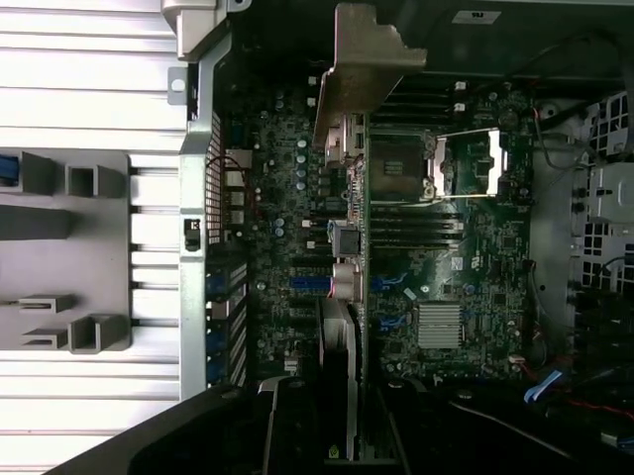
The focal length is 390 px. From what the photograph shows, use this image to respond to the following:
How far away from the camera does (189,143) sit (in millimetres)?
245

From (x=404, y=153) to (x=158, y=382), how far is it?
1.145 feet

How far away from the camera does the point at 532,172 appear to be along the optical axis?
387mm

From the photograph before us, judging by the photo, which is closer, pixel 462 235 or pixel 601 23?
pixel 601 23

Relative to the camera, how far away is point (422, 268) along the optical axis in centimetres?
39.3

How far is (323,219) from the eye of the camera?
0.384m

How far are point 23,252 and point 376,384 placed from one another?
1.409 ft

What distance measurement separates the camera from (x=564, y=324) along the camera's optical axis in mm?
407

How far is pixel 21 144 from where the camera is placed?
1.314 ft

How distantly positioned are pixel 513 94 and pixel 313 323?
30.6 cm

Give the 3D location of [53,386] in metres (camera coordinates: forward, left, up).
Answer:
(0.411, 0.279, -0.154)

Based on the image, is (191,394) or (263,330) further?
(263,330)

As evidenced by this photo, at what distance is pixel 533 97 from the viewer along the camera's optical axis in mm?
391

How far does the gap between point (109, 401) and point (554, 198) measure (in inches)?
20.33

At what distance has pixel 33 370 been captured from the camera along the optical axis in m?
0.410

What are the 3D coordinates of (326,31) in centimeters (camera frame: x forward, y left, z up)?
(30.3, -0.8, 16.5)

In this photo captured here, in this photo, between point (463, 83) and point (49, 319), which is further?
point (49, 319)
